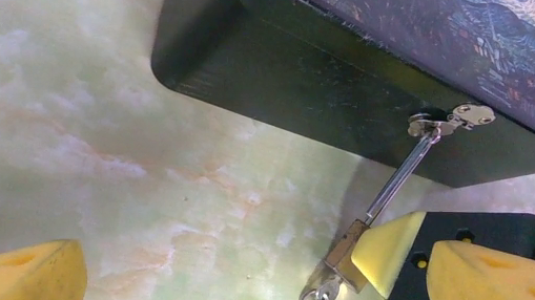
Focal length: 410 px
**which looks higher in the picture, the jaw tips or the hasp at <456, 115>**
the hasp at <456, 115>

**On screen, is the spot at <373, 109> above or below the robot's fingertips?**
above

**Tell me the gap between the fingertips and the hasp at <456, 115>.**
roughly 12.3 centimeters

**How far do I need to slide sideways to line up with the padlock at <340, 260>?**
3.8 centimeters to the right

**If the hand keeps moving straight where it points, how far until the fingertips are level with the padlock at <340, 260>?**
roughly 6.2 centimeters

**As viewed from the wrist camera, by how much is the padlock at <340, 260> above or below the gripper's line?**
8.1 centimeters down

